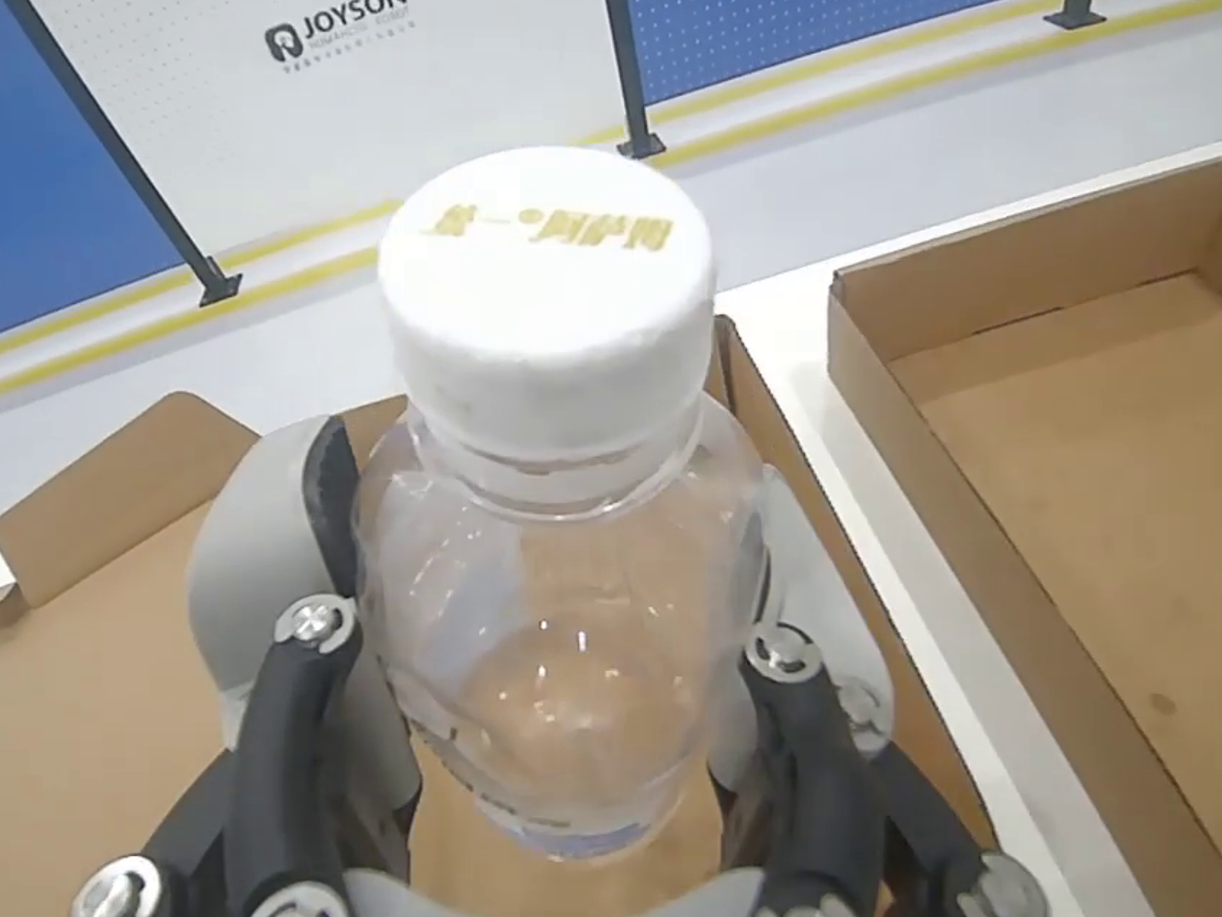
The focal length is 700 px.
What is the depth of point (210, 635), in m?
0.10
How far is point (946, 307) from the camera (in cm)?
34.5
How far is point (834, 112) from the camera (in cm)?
206.2
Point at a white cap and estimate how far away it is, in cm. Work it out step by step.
Pixel: (543, 283)
Opposite edges: (385, 305), (713, 305)
Size in the image = 713 - 385 = 328 px
Real size ≈ 3.6 cm
Distance from the camera = focal length * real size / size in the image = 700 * 3.6 / 328 = 7.7 cm
